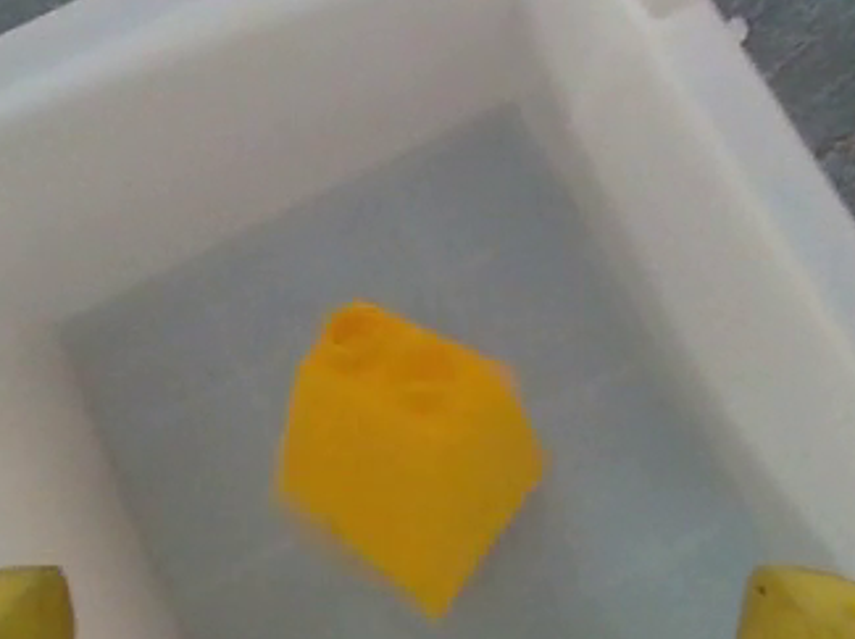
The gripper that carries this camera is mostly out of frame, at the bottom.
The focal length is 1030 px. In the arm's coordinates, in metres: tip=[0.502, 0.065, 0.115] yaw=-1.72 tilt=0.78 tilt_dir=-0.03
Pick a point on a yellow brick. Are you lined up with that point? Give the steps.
Yellow brick: at (409, 437)
Spot straight below the gripper: (474, 593)
Error right in the image: about -0.007 m
Error up in the image: about 0.023 m
Image right, in the arm's axes = (cos(yaw), sin(yaw)) = (cos(-1.72), sin(-1.72)) = (-0.149, -0.989)
Image up, in the arm's axes = (-sin(yaw), cos(yaw)) = (0.989, -0.149)
Move = error right * image right + error up * image up = -0.007 * (-0.149, -0.989) + 0.023 * (0.989, -0.149) = (0.024, 0.003) m
New position = tip + move = (0.502, 0.065) + (0.024, 0.003) = (0.526, 0.068) m
Length of the move = sqrt(0.024^2 + 0.003^2) = 0.024 m
Lined up (within 0.02 m)? 0.024 >= 0.02, so no
